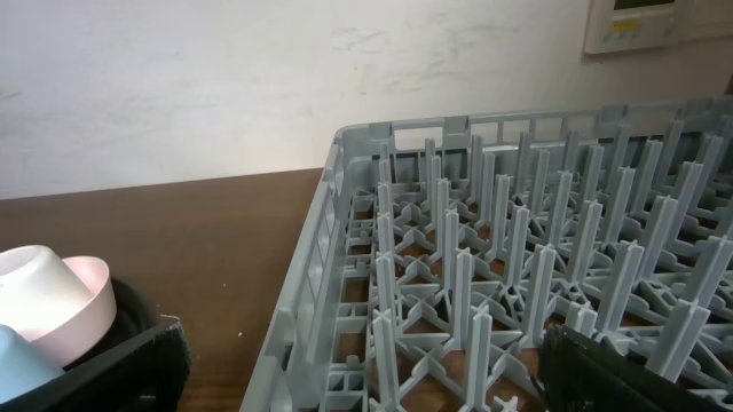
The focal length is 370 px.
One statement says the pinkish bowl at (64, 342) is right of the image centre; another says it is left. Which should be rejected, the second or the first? the first
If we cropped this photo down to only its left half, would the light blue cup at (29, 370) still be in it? yes
